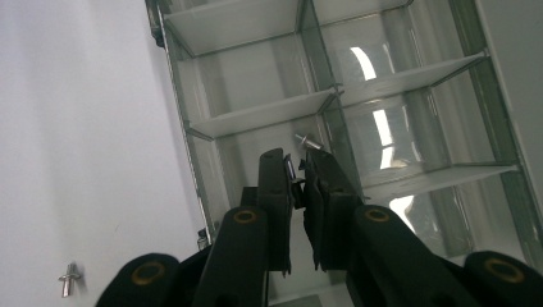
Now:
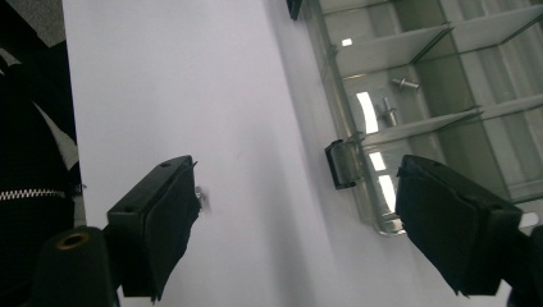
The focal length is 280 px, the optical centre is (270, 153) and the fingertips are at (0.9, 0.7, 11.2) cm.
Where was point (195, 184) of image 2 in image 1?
[69, 260]
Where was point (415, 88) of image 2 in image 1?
[317, 149]
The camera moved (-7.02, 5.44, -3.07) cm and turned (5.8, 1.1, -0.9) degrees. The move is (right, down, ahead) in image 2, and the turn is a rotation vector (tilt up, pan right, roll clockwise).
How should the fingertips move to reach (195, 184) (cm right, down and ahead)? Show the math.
Same point in image 1: (69, 260)
Lens distortion: small
Corrected for the turn = (69, 260) rotated by (-5.8, -1.1, 0.9) degrees = (49, 292)
Shift in x = 49 - 195 = -146 px
Pixels from centre = 49 - 270 = -221 px
Depth = (focal length · move right - pixels from centre · move ahead) / shift = (280 · (-7.02) - (-221) · (-3.07)) / (-146) = (-1965.6 - 678.47) / (-146) = -2644.07 / (-146) = 18.1 cm
Right of the camera = (x - centre x) · depth / focal length = (195 - 270) · 18.1 / 280 = -4.8 cm
Down from the camera = (y - centre y) · depth / focal length = (184 - 153) · 18.1 / 280 = 2.0 cm
From the fingertips = (right, down, depth) - fingertips = (-4.8, 2.0, 18.1) - (0.9, 0.7, 11.2) = (-5.7, 1.3, 6.9) cm
Between the fingers? no
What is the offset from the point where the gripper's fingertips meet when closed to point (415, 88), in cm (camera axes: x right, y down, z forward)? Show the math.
Same point in image 1: (317, 149)
Lens distortion: small
Corrected for the turn = (317, 149) rotated by (-5.8, -1.1, 0.9) degrees = (311, 178)
Shift in x = 311 - 415 = -104 px
Pixels from centre = 311 - 270 = 41 px
Depth = (focal length · move right - pixels from centre · move ahead) / shift = (280 · (-7.02) - 41 · (-3.07)) / (-104) = (-1965.6 - (-125.87)) / (-104) = -1839.73 / (-104) = 17.7 cm
Right of the camera = (x - centre x) · depth / focal length = (415 - 270) · 17.7 / 280 = 9.2 cm
Down from the camera = (y - centre y) · depth / focal length = (88 - 153) · 17.7 / 280 = -4.1 cm
From the fingertips = (right, down, depth) - fingertips = (9.2, -4.1, 17.7) - (0.9, 0.7, 11.2) = (8.3, -4.8, 6.5) cm
Between the fingers? no
